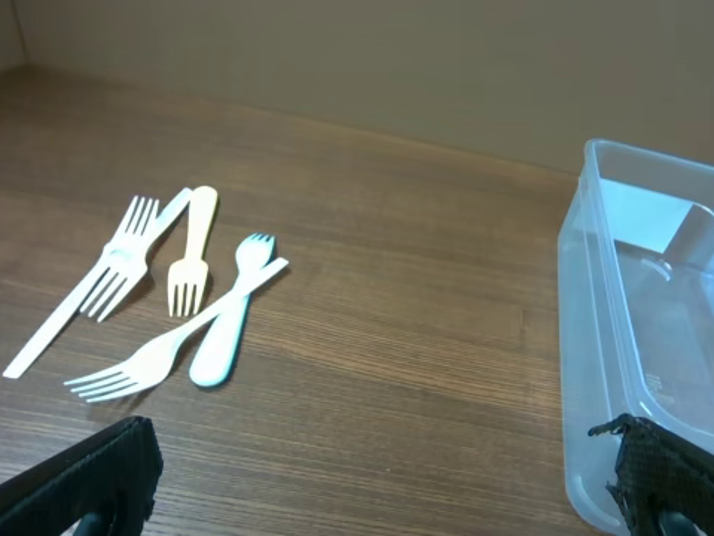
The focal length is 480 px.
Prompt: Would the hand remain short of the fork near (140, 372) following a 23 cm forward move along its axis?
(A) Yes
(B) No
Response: B

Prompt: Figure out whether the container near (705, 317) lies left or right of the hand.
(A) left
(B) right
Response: B

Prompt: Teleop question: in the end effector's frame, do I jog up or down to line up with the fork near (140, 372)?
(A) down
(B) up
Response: A

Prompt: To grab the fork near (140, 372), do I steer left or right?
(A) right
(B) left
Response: B

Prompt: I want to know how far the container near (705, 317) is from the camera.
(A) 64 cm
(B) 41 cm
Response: B

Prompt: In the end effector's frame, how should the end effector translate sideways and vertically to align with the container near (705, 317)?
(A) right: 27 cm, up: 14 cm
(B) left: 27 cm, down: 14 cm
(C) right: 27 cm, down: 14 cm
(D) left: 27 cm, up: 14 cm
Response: C

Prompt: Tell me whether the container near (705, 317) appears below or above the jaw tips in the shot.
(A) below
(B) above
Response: B

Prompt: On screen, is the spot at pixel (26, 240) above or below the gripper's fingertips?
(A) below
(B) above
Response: B

